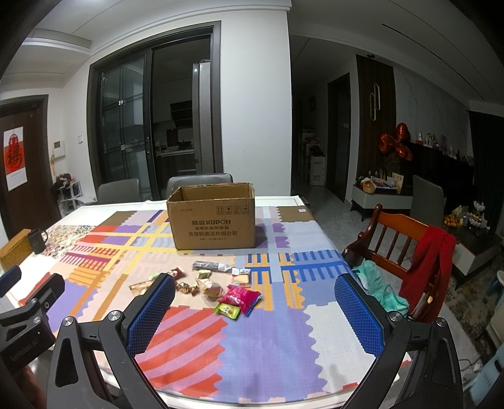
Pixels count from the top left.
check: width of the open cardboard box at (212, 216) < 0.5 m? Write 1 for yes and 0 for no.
1
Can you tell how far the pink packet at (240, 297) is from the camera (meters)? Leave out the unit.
0.339
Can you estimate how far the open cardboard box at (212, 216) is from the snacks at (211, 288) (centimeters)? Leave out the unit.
19.5
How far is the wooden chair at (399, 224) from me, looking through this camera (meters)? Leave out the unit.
0.554
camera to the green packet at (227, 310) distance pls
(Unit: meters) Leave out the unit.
0.327
